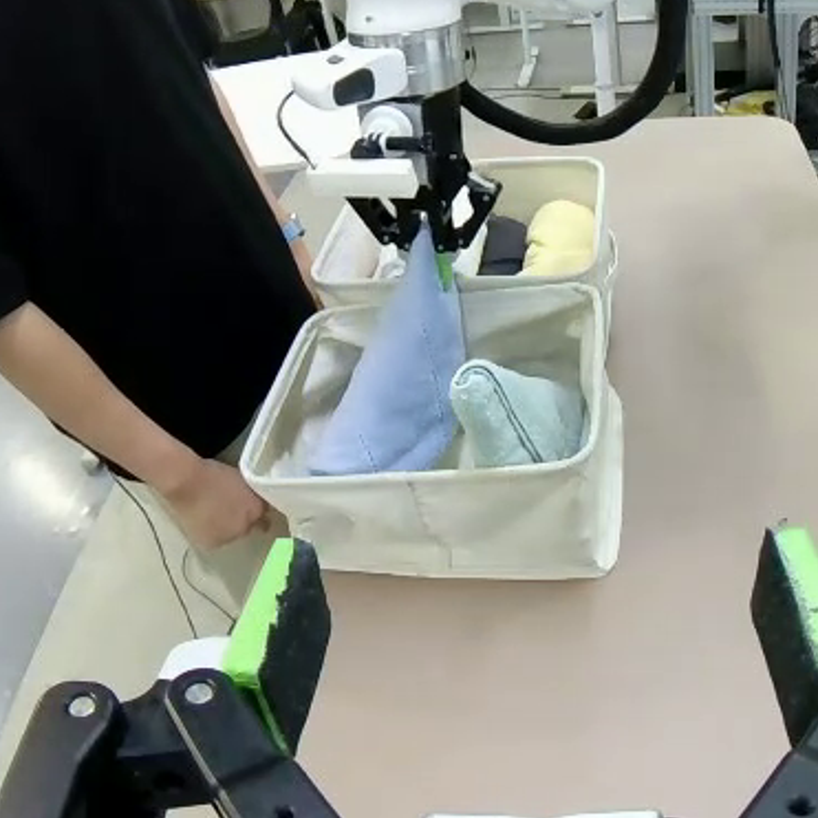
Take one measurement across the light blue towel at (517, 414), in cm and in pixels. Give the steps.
Actual size ≈ 6.5 cm
Endpoints: (517, 373), (517, 464)
Apparent size = 464 - 373 = 91 px
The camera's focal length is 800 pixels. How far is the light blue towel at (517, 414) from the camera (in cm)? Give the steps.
Depth = focal length * actual size / apparent size = 800 * 6.5 / 91 = 57.1 cm
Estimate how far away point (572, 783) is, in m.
0.493
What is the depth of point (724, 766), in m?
0.488
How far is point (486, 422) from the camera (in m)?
0.532
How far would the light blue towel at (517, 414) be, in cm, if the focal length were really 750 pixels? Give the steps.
Depth = focal length * actual size / apparent size = 750 * 6.5 / 91 = 53.6 cm
